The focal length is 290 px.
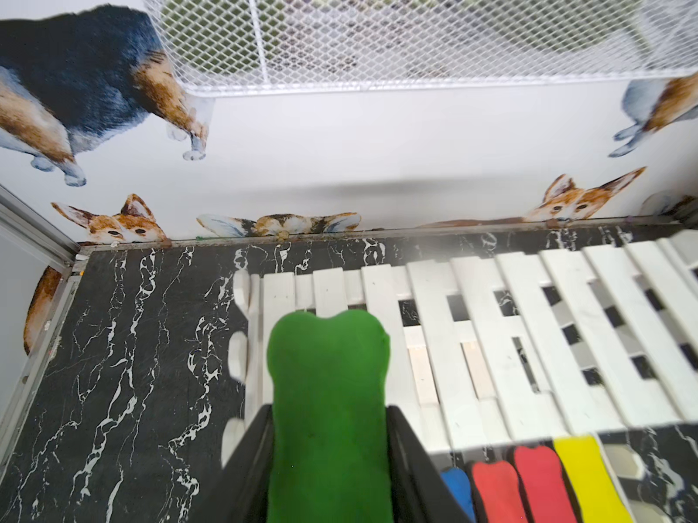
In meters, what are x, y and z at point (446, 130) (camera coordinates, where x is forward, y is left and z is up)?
(0.401, -0.131, 0.166)

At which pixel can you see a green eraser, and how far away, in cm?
(327, 362), 9.5 cm

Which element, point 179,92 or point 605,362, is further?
point 179,92

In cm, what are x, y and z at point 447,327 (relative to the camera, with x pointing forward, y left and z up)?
(17.6, -5.7, -3.6)

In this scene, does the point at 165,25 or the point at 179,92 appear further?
the point at 179,92

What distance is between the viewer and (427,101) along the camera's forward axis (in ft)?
1.196

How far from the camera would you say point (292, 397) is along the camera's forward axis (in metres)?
0.093

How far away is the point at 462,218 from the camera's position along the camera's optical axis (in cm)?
56.4

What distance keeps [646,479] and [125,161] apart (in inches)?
30.80

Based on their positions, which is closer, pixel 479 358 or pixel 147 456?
pixel 479 358

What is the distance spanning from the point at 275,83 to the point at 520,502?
1.147ft

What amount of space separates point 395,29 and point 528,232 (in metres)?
0.486

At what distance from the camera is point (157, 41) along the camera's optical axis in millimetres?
278

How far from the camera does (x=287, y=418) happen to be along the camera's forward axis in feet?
0.298

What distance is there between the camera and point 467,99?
0.368 meters

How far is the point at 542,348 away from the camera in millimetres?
173

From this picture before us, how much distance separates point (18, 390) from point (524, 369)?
678 mm

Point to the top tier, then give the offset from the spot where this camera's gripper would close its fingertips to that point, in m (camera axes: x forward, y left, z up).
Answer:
(512, 326), offset (0.083, -0.101, 0.013)

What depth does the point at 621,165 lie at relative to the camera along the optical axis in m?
0.486
